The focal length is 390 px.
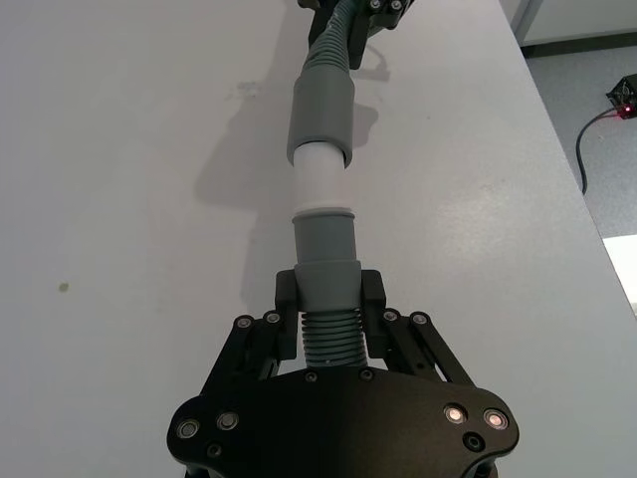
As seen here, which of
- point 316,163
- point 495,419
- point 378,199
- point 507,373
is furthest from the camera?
point 378,199

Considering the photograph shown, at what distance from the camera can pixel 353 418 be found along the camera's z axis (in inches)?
3.84

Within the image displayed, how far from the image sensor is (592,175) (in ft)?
3.269

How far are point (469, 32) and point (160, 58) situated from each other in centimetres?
24.3

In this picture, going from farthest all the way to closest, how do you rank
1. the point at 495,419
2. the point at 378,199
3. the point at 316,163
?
the point at 378,199 → the point at 316,163 → the point at 495,419

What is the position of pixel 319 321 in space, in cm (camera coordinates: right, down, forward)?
(0.1, 3.1, 15.3)

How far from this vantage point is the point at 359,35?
188 mm

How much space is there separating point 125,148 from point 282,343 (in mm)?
202

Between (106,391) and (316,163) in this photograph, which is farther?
(106,391)

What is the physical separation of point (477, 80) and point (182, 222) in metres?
0.229

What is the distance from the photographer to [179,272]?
234mm

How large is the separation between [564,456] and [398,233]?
13.5cm

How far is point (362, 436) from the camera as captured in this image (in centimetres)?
9.3

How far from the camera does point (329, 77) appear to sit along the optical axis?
0.164m

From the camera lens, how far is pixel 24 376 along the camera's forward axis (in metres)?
0.211

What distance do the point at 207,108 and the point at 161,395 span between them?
0.196m

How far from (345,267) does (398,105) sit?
6.48 inches

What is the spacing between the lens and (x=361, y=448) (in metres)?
0.090

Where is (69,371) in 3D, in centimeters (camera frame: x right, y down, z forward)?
(-13.5, 7.2, 21.1)

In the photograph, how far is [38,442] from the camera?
0.648 ft

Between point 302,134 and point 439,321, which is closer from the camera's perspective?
point 302,134

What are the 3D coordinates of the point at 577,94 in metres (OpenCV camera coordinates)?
(0.736, -0.414, 1.096)

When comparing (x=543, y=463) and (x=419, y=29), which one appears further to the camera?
(x=419, y=29)
